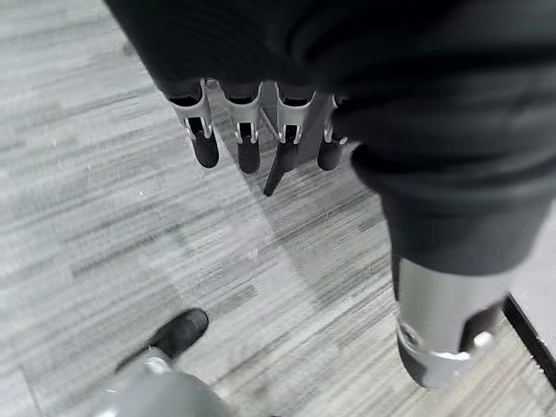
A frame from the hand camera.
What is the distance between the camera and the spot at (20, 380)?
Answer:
48 cm
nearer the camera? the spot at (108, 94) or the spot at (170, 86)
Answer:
the spot at (170, 86)
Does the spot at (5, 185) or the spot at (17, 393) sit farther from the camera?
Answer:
the spot at (5, 185)
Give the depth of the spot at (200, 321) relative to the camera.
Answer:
56 cm
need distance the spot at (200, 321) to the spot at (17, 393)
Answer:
33 cm
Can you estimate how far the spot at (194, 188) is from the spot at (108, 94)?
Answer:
32 cm
